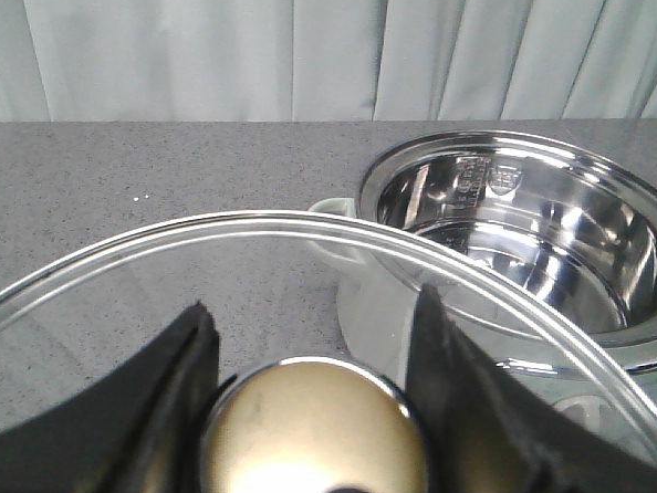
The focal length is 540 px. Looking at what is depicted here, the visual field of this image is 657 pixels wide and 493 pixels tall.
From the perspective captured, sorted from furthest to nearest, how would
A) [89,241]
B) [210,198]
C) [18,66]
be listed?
[18,66], [210,198], [89,241]

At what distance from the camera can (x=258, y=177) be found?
0.645 metres

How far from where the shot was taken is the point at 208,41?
0.672 metres

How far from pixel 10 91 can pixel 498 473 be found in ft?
2.534

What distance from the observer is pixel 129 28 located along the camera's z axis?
2.128 feet

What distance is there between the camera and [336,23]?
667 mm

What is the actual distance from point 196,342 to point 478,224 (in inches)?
16.82

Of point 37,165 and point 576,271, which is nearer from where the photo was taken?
point 576,271

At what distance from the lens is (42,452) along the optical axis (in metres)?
0.067

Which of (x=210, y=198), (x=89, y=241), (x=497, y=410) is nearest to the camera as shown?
(x=497, y=410)

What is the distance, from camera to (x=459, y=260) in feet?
0.666

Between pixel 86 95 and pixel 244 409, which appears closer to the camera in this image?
pixel 244 409

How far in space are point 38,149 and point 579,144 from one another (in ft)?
2.298

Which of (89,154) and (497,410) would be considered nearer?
(497,410)

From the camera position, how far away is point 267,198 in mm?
612

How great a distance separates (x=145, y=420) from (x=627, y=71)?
2.834 ft

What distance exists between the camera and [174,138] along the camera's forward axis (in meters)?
0.704

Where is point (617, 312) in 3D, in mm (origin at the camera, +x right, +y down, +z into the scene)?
(223, 50, 425)

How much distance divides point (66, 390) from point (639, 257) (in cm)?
43.3

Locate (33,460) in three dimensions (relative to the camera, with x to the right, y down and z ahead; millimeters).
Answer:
(-35, 25, 65)

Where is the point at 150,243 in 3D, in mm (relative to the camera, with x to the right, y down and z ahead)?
(-65, -1, 197)

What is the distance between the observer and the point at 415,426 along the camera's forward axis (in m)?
0.101

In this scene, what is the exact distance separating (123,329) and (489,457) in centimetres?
41.3
